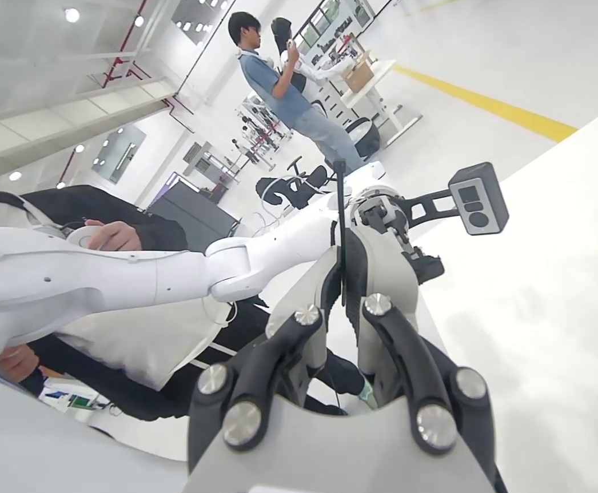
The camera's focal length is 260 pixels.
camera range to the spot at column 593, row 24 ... 5 ft.
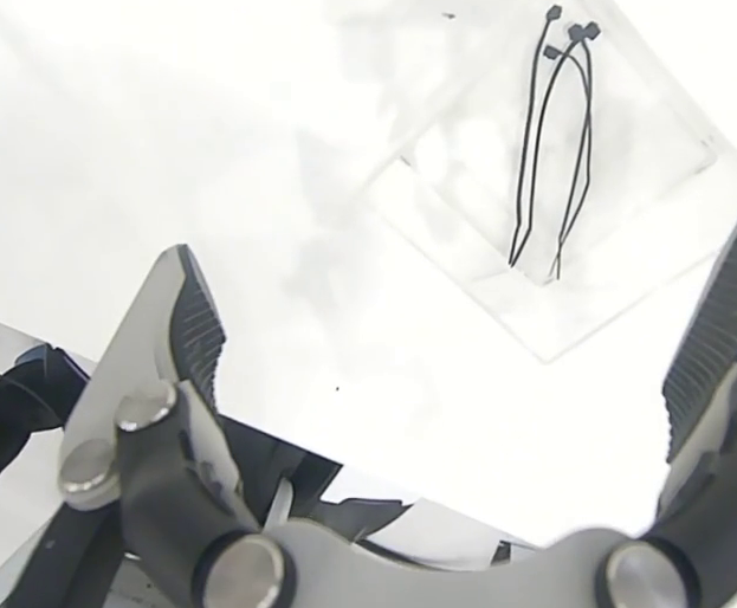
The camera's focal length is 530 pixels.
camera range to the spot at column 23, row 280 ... 1 ft.
